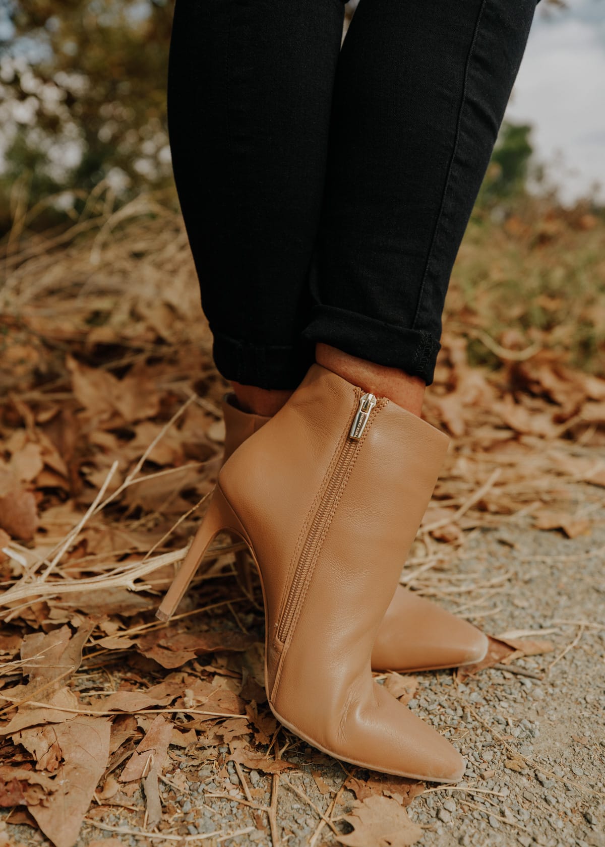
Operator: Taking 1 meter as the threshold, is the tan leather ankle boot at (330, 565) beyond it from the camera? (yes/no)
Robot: no
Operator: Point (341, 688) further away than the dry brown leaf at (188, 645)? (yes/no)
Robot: no
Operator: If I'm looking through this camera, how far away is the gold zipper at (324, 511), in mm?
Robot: 463
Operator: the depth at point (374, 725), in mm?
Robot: 436
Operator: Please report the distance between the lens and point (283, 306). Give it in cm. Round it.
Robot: 49
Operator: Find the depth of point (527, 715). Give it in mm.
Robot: 490
